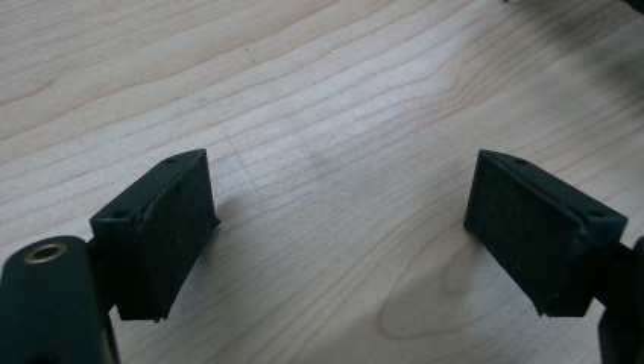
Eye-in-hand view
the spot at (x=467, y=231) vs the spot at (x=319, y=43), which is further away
spot at (x=319, y=43)
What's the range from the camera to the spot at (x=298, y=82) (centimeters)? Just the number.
15.5
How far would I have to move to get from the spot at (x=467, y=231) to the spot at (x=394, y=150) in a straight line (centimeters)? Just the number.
4.4
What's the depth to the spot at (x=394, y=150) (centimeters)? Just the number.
14.3
